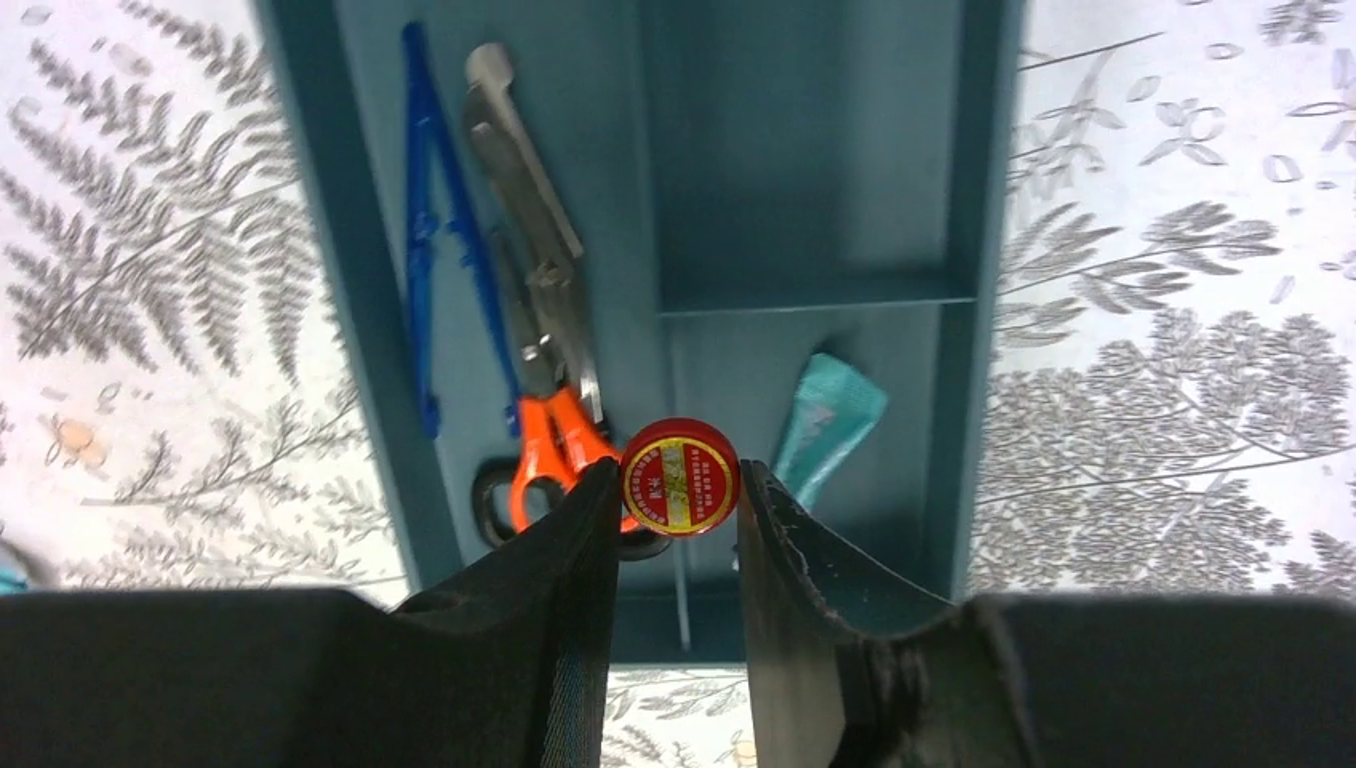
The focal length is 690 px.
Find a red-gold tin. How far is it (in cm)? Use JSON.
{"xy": [680, 463], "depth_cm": 14.3}
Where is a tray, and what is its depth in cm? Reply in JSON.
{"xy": [769, 135], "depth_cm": 17.0}
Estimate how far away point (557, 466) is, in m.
0.20
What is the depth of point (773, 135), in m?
0.17
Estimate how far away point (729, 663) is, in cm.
20.0
